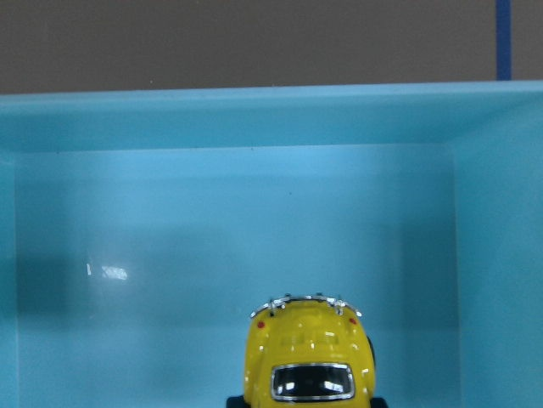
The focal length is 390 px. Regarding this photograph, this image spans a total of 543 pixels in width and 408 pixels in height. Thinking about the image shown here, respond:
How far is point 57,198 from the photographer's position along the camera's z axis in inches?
10.97

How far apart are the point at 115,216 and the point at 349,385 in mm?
208

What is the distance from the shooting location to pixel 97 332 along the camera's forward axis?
0.909ft

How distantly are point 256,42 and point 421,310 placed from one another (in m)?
0.22

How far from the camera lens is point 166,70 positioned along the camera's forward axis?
0.909ft

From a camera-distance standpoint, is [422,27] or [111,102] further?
[422,27]

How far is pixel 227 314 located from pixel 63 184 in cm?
14.9

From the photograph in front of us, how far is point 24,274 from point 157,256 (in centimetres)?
9.8

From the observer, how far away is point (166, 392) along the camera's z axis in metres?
0.28

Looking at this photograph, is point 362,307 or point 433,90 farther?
point 362,307

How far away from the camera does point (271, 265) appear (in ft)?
0.90

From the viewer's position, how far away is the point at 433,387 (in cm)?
26.8

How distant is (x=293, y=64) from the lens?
274mm

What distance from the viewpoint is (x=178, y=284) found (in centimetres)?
27.5

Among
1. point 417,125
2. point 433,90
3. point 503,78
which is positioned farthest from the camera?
point 503,78

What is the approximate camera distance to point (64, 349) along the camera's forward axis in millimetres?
277

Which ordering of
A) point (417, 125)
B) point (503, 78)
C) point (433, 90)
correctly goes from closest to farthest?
point (433, 90) < point (417, 125) < point (503, 78)

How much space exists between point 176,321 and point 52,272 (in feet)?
0.31

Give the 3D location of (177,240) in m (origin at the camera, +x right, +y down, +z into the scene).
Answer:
(-0.066, 0.027, 0.275)

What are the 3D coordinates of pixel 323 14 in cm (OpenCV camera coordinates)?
(3.6, -13.2, 27.4)

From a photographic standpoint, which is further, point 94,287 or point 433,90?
point 94,287

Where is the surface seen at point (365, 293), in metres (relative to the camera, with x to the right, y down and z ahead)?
(0.065, 0.063, 0.271)

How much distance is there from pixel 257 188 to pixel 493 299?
163 millimetres
